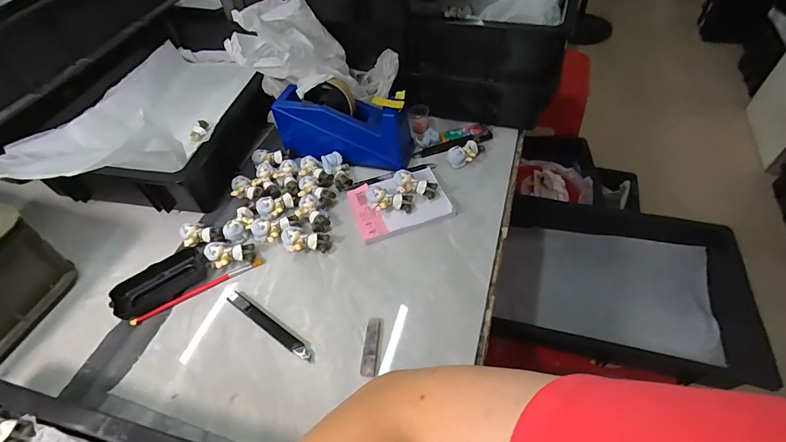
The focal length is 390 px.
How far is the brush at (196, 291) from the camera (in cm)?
47.3
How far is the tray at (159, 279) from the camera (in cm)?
47.7
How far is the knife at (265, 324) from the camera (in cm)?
43.5
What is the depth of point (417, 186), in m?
0.521
